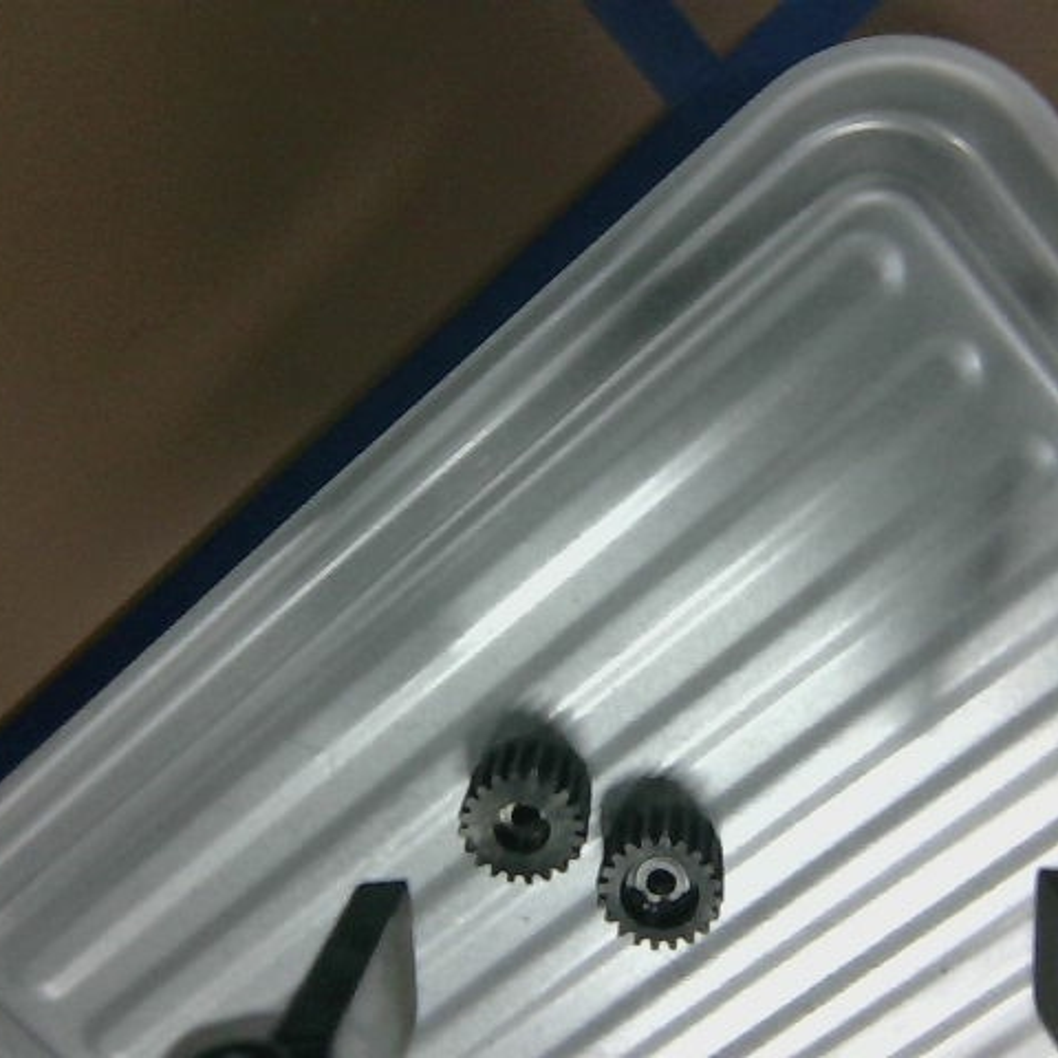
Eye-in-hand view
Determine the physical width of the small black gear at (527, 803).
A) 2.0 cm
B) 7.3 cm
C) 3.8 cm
A) 2.0 cm
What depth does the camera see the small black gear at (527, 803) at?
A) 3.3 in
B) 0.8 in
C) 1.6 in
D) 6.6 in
D) 6.6 in
